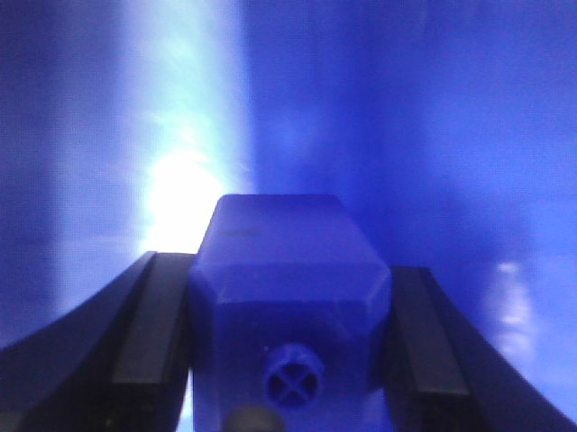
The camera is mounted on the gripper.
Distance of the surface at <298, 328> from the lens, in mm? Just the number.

84

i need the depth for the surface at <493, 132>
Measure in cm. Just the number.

22.8

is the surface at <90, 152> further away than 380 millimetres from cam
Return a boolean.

false

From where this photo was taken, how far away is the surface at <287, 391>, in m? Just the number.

0.084

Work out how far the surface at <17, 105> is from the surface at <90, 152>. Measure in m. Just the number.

0.044

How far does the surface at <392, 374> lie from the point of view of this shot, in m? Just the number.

0.088

